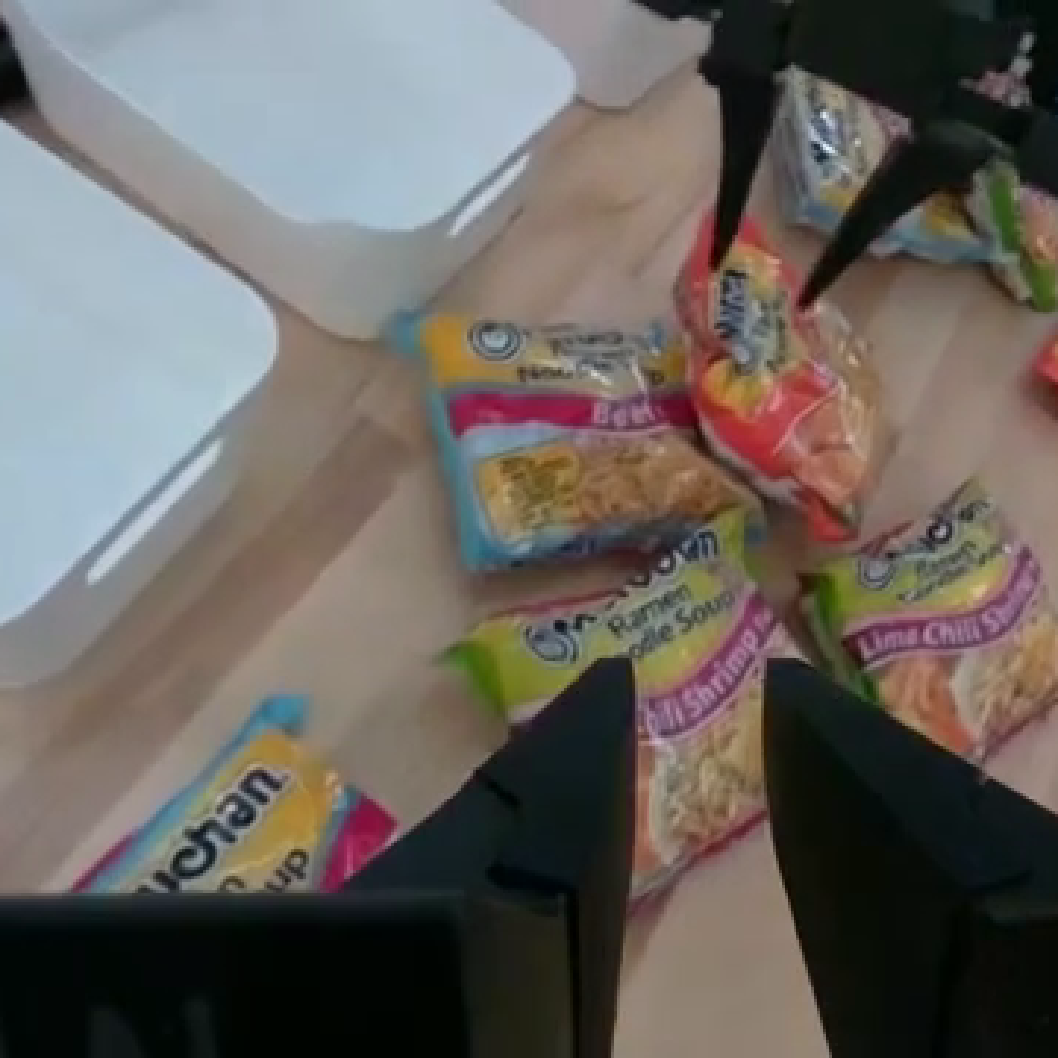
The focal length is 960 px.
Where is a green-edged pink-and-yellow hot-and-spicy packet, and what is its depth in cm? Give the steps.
Location: (683, 621)
Opposite edges: (601, 594), (713, 847)
Size in pixels = √((713 − 601)² + (847 − 594)²) = 277 px
Actual size ≈ 9.5 cm
Distance = focal length × actual size ÷ size in pixels = 960 × 9.5 ÷ 277 = 32.9 cm
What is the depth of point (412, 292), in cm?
39.1
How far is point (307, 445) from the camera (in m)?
0.374
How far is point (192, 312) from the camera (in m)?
0.315
